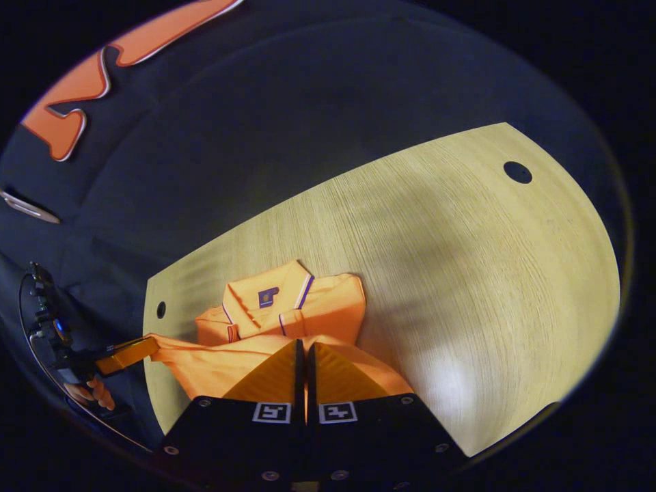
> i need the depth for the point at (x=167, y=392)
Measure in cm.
26.9 cm
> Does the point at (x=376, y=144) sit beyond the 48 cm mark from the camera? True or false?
false
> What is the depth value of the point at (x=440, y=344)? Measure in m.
0.192 m
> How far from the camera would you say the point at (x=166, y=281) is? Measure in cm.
45.0 cm
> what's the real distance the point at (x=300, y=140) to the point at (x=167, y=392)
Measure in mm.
619 mm
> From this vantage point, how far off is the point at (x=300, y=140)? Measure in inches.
11.0 in
